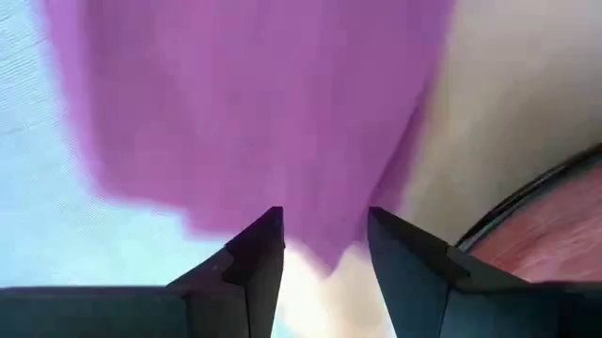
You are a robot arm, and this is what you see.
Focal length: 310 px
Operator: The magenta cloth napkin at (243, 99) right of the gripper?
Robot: no
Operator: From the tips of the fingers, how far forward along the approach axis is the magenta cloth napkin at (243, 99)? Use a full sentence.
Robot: The along-axis distance from the fingertips to the magenta cloth napkin at (243, 99) works out to 1.2 in.
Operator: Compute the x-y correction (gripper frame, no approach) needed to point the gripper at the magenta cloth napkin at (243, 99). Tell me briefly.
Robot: You'd move 1.3 in left and 1.5 in up.
